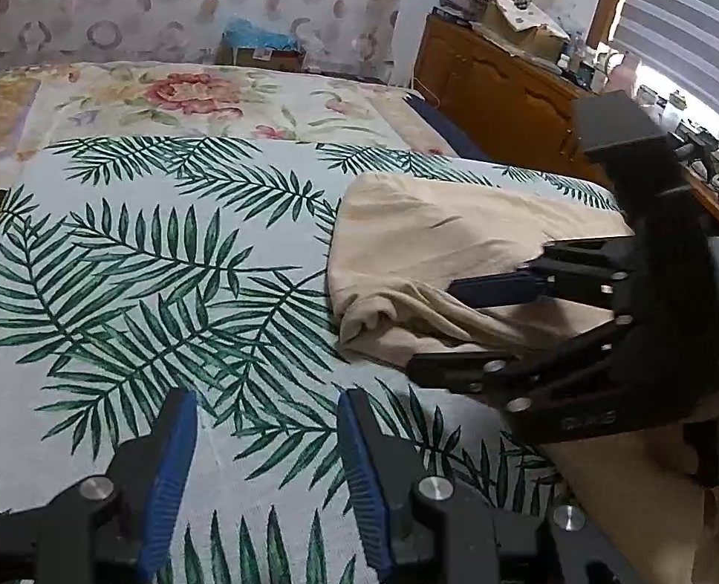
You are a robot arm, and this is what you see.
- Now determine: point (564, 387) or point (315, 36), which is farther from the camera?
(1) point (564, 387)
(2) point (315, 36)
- 2
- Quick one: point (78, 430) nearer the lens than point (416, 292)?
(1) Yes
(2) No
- 1
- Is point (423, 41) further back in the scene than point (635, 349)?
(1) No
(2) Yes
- 2
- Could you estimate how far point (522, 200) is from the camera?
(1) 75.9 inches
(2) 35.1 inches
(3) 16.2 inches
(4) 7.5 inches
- 3
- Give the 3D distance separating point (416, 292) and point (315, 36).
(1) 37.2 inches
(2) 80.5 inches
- 2
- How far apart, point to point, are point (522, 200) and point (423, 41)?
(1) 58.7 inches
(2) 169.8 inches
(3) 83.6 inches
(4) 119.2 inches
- 3
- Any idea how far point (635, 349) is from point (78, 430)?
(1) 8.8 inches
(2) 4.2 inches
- 1
